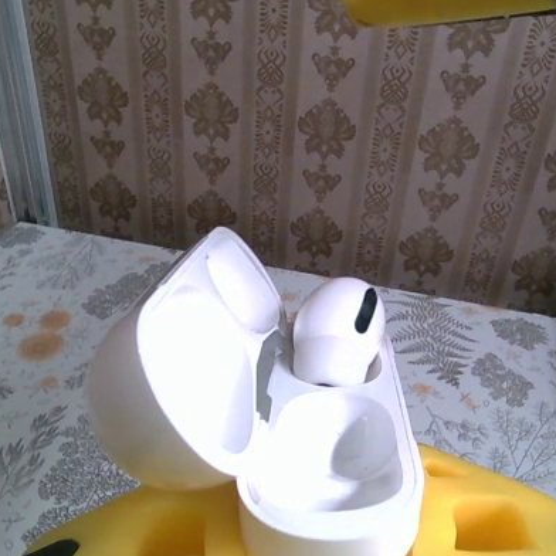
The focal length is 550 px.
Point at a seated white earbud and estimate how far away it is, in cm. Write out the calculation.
Position in the image: (341, 322)
Edge pixels: (292, 331), (383, 331)
Apparent span = 383 − 292 = 91 px
Real span ≈ 1.5 cm
Depth = focal length × real span ÷ apparent span = 550 × 1.5 ÷ 91 = 9.1 cm
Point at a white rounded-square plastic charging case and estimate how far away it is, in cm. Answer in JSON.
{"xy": [199, 403], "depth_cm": 5.8}
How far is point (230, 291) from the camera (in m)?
0.09
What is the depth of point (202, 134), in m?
0.68
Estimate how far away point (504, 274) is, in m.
0.69
